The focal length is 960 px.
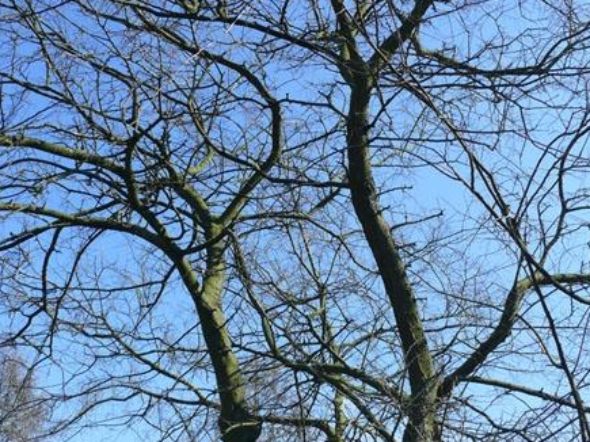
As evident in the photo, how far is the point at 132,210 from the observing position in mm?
5855

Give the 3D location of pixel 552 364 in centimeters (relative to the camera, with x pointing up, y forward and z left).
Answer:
(-56, 370, -100)

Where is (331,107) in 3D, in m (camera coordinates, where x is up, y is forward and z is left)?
(0.60, 5.07, -0.19)

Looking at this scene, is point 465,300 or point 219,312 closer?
point 465,300

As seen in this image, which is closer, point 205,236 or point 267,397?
point 267,397

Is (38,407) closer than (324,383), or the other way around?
(324,383)

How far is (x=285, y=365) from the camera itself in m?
5.04

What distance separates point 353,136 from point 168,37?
3.96ft

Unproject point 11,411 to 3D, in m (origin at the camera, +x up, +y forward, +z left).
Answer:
(-1.17, 5.89, 1.74)

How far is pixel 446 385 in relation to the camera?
4.61 meters

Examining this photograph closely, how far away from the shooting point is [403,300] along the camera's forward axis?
525 centimetres

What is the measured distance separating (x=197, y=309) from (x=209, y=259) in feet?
1.11

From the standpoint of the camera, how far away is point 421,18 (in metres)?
4.27

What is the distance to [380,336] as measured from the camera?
530 centimetres

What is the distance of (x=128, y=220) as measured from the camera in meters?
5.92

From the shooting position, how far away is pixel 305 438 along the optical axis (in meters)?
4.38

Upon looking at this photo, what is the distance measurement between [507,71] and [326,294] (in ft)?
6.66

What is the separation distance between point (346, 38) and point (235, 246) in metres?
2.10

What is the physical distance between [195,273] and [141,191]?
30.2 inches

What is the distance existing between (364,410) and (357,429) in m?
0.09

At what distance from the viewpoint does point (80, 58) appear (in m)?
4.82
